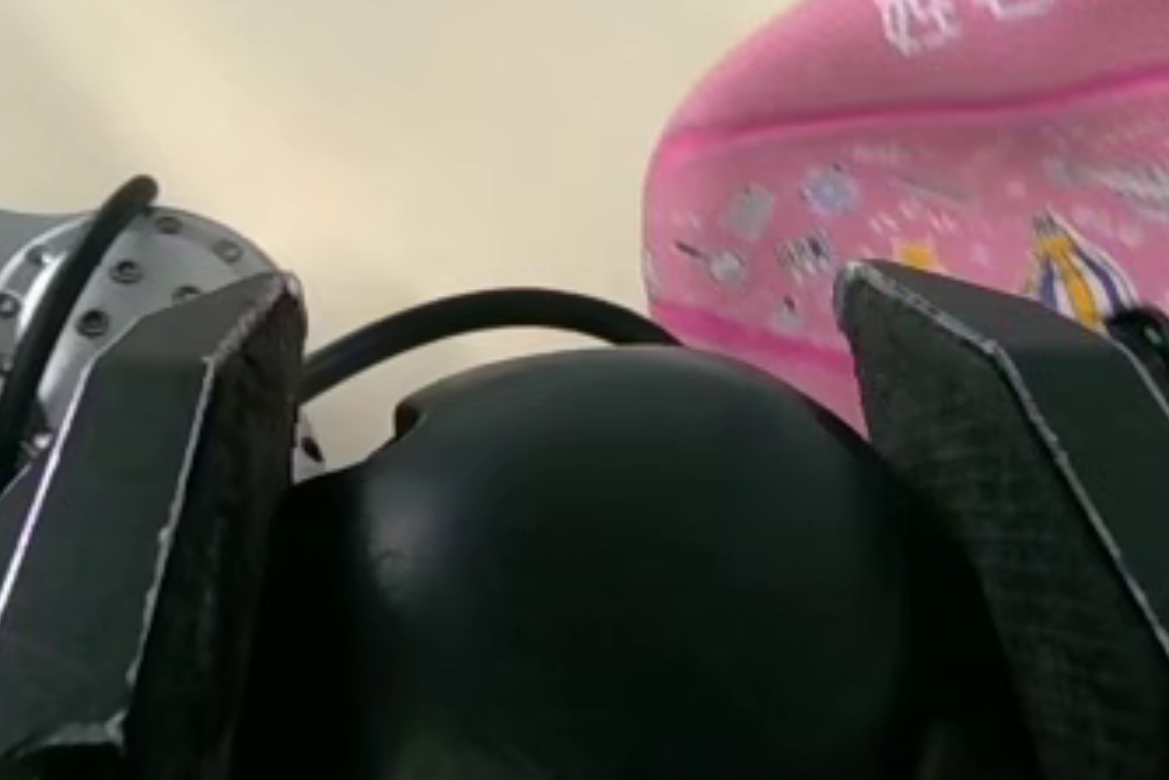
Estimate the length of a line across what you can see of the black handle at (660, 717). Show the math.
Real size ≈ 3.6 cm
Opposite edges: (267, 750), (940, 694)
Apparent size = sqrt((940 - 267)^2 + (750 - 694)^2) = 675 px
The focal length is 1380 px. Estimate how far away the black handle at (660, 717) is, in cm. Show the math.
Depth = focal length * real size / apparent size = 1380 * 3.6 / 675 = 7.4 cm
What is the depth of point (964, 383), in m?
0.078
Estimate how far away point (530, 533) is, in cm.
7.6
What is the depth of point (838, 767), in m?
0.067
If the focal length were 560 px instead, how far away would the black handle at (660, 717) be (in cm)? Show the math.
Depth = focal length * real size / apparent size = 560 * 3.6 / 675 = 3.0 cm
